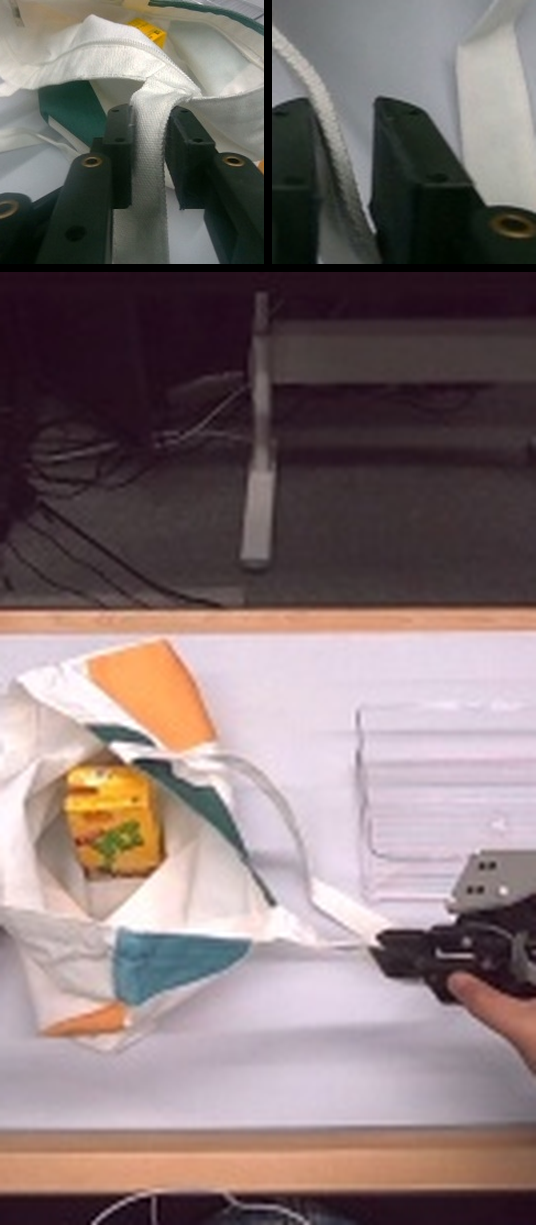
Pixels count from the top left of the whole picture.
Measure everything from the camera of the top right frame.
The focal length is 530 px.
From the camera's viewpoint, is the surface at (422, 201) closer in than the surface at (527, 47)?
Yes.

Measure the straight-line distance from the surface at (432, 245) to the surface at (510, 64).
137 millimeters.

Depth of the surface at (454, 177) from the viewer?
79 millimeters.

is the camera less than 40 millimeters away from the surface at (397, 194)
No.

Identify whichever of the surface at (390, 140) and the surface at (510, 64) lies farther from the camera.
The surface at (510, 64).

Depth estimate for the surface at (432, 245), please.
78 millimeters.

